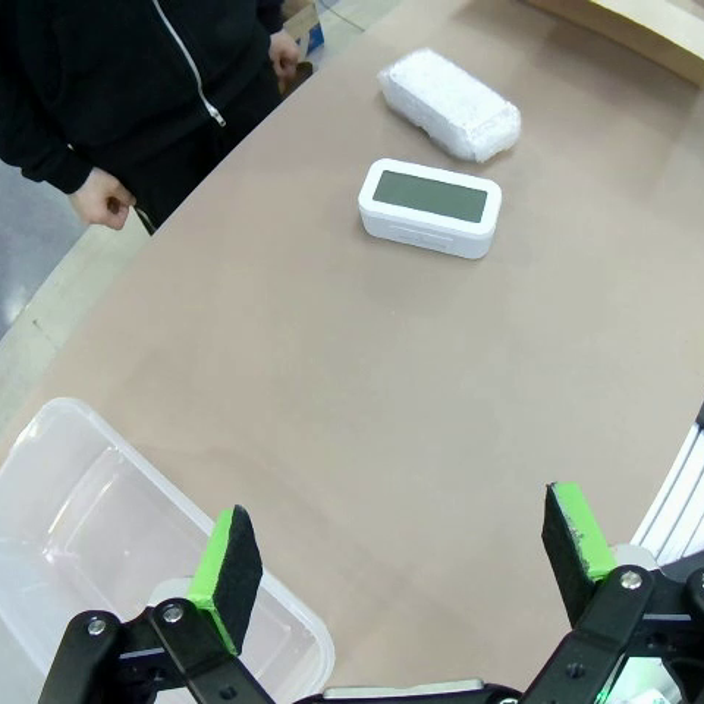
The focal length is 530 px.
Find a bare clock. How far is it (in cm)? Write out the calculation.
Pixel: (430, 206)
Endpoints: (361, 191), (495, 223)
Apparent span = √((495 - 361)² + (223 - 191)²) = 138 px
Real span ≈ 13.5 cm
Distance = focal length · real span / apparent span = 530 · 13.5 / 138 = 51.8 cm
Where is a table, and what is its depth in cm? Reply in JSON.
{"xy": [298, 367], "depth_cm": 50.5}
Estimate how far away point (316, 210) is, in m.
0.56
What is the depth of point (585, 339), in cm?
48.9
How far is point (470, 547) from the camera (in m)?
0.44
